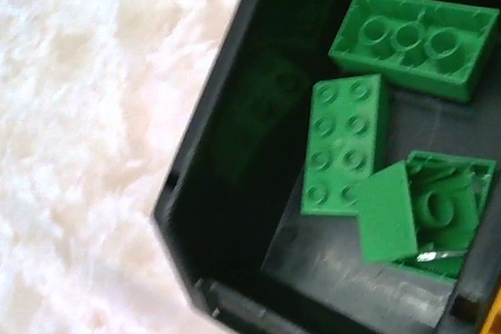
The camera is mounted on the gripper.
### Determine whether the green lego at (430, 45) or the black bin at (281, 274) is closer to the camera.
the green lego

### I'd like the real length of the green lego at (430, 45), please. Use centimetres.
6.5 cm

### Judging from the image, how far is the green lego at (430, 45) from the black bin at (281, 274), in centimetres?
12.6 cm

